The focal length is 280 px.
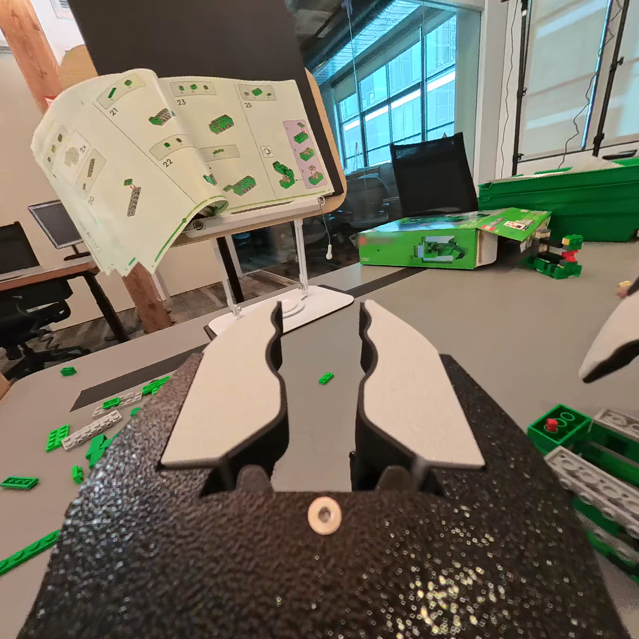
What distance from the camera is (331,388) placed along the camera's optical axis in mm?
276

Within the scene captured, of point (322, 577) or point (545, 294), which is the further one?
point (545, 294)

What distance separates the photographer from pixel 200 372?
85mm

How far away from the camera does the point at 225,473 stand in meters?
0.063

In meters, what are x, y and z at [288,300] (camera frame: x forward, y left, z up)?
(0.499, 0.056, 0.033)

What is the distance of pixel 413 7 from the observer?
3.445 m

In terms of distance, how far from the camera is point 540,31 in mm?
3129

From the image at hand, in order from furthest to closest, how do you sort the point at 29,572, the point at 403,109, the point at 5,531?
the point at 403,109 → the point at 5,531 → the point at 29,572

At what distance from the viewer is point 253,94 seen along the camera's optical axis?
1.323 feet

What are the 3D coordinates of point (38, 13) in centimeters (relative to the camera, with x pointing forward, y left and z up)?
(237.7, 236.3, 256.4)

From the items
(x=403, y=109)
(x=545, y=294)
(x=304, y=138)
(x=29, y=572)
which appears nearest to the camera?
(x=29, y=572)

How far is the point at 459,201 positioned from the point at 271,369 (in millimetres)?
1674

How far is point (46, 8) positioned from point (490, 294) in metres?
4.139

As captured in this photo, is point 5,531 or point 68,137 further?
point 68,137

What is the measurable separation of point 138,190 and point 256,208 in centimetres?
14.0

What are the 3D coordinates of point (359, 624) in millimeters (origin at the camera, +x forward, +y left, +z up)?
(38, -6, -42)

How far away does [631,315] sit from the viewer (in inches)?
6.08

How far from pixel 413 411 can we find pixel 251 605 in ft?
0.167

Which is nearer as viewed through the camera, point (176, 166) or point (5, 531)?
point (5, 531)

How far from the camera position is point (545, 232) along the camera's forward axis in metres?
0.450

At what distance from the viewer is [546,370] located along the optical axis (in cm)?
24.7

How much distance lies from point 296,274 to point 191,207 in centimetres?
309.2

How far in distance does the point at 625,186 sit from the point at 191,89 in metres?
0.700
